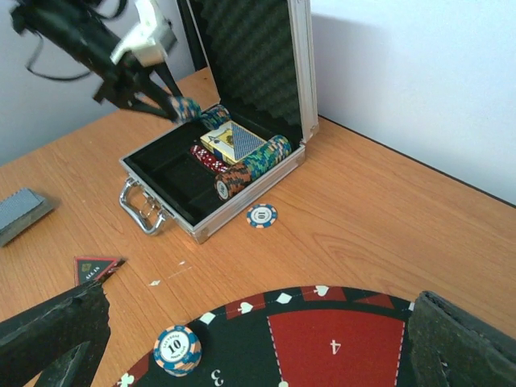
1. For the next grasp on the case @ (300, 80), shift left or shift right?
A: left
B: right
B
2. Would the hand remain short of the case @ (300, 80) following a 200 millimeters forward move along its axis?
A: No
B: Yes
B
3. Give the vertical distance between the gripper's pointing direction and the case @ (300, 80) in the hand-mounted camera view.
16 millimeters up
